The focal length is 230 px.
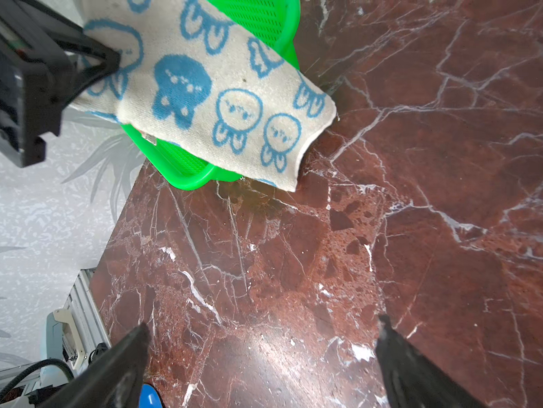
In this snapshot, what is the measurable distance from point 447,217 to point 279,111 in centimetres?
19.0

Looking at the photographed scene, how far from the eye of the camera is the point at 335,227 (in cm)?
28.0

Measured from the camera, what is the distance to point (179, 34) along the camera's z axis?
185mm

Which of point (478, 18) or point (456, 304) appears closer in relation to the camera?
point (456, 304)

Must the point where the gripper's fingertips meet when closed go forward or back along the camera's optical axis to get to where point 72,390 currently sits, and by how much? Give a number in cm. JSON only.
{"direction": "back", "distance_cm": 3.4}

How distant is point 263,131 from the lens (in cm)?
24.1

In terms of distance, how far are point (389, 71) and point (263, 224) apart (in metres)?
0.238

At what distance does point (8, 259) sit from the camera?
47.0 centimetres

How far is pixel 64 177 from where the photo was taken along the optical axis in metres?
0.484

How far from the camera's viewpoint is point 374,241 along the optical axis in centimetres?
25.6

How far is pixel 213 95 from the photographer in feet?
0.704

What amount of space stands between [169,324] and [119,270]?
206 millimetres

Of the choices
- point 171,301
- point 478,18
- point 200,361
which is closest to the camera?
point 478,18

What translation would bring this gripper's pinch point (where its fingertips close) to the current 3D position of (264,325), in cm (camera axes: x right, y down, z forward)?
(-0.4, 9.8, 20.7)

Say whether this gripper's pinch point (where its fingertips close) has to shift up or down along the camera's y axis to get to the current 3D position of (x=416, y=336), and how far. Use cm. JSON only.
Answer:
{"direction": "down", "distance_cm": 6.6}

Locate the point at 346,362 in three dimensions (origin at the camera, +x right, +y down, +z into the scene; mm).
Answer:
(79, 157, 246)

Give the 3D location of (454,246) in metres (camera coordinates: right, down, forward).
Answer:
(0.170, 0.037, 0.223)

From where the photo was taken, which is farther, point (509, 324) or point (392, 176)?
point (392, 176)

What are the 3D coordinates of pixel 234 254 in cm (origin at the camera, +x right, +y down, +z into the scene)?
(-5.7, 7.3, 34.6)

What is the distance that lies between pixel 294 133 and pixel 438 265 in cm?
18.5

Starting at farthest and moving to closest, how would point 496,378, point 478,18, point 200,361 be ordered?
point 200,361 > point 478,18 > point 496,378

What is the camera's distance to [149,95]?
20.5cm

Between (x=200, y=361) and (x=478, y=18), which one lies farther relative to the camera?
(x=200, y=361)

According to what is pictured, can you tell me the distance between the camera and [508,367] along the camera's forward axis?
192mm

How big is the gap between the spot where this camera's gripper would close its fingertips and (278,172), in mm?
187

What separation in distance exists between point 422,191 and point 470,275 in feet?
0.264

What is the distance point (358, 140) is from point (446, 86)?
0.313 feet
